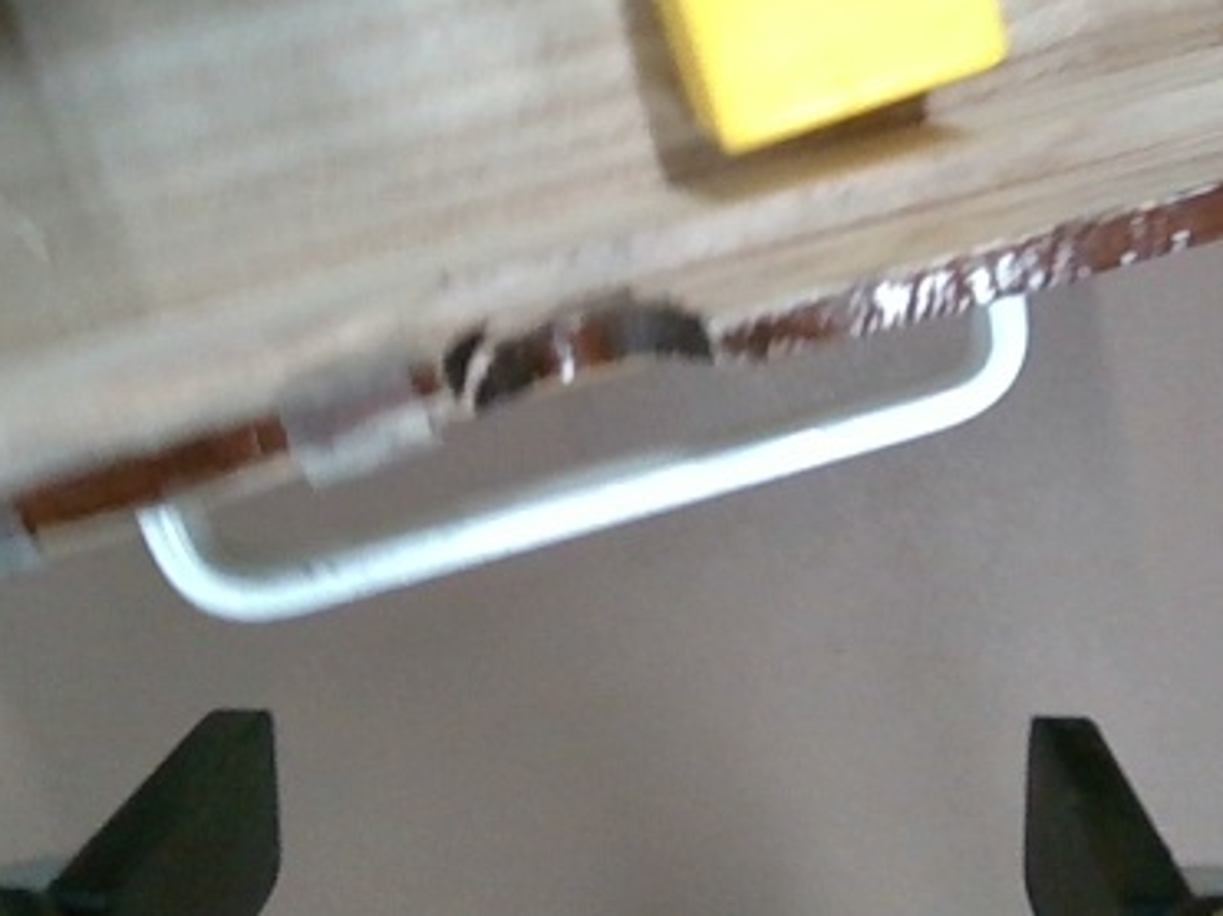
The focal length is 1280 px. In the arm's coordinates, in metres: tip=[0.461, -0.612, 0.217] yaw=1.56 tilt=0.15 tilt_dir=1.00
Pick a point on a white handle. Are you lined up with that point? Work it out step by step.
White handle: pixel (637, 486)
Spot straight below the gripper: (602, 384)
Error right in the image ≈ 0.004 m
Error up in the image ≈ 0.008 m (measured in the arm's xy plane; from this camera angle, the point appears below the landing spot)
Image right, in the arm's axes = (cos(yaw), sin(yaw)) = (cos(1.56), sin(1.56)) = (0.011, 1.000)
Image up, in the arm's axes = (-sin(yaw), cos(yaw)) = (-1.000, 0.011)
Move = error right · image right + error up · image up = 0.004 · (0.011, 1.000) + 0.008 · (-1.000, 0.011) = (-0.008, 0.004) m
Goal = tip + move = (0.461, -0.612) + (-0.008, 0.004) = (0.453, -0.608) m
Distance to move = √((-0.008)² + 0.004²) = 0.009 m
Lined up (within 0.02 m)? 0.009 < 0.02, so yes
